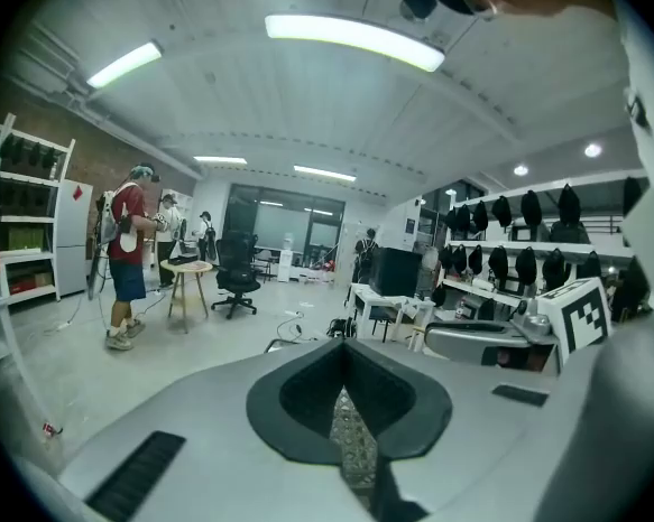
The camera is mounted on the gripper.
**Question:** Pick the farther one: point (x=432, y=309) or point (x=259, y=190).
**Answer:** point (x=259, y=190)

**Question:** I'd like the distance from the camera to point (x=300, y=234). Give it in cm.
**Answer:** about 474 centimetres

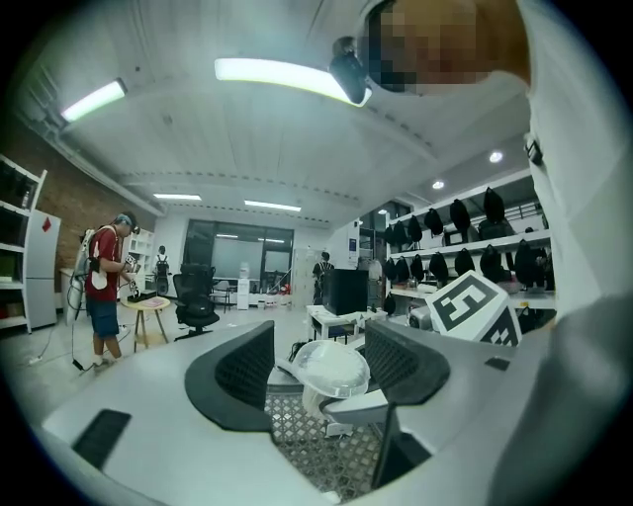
**Question:** Pick the farther one: point (x=266, y=155) or point (x=347, y=275).
**Answer:** point (x=266, y=155)

**Question:** I'd like the distance from the camera to point (x=358, y=210). Give it in cm.
**Answer:** about 374 centimetres

